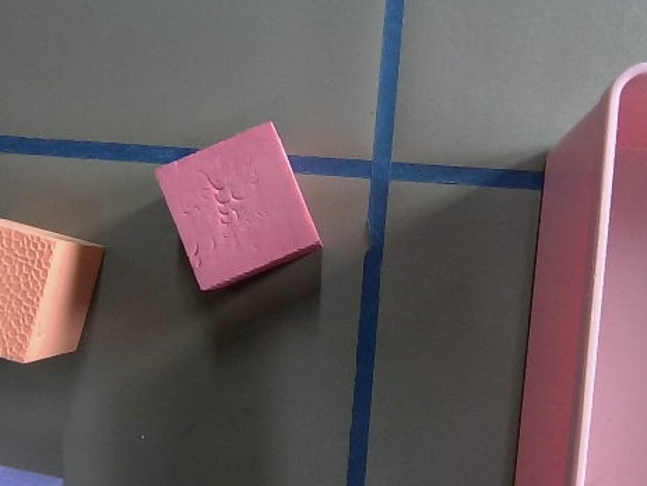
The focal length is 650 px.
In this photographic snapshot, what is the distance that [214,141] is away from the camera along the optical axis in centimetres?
35.8

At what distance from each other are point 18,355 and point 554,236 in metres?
0.26

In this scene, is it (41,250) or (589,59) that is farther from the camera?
(589,59)

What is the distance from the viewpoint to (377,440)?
1.143 feet

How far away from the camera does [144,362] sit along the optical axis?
35.3 cm

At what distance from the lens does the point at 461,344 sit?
350 mm

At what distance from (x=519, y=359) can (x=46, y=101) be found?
0.30 m

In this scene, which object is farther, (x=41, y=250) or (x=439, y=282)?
(x=439, y=282)

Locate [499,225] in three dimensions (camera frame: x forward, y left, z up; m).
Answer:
(0.352, -0.095, 0.009)

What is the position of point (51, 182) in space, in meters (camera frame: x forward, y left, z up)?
(0.359, 0.153, 0.034)

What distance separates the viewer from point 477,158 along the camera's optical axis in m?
0.35

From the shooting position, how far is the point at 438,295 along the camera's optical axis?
351 mm

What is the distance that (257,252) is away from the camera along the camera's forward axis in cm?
29.7

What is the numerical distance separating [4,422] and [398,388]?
0.723 feet

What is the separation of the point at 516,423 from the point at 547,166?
13.9 cm

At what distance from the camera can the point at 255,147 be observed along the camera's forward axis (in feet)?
0.98

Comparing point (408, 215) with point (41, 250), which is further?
point (408, 215)

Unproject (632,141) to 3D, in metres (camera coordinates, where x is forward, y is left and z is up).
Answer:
(0.341, -0.160, 0.052)

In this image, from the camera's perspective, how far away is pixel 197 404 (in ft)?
1.15

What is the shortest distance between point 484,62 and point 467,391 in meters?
0.18

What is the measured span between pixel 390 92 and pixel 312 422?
0.18 m
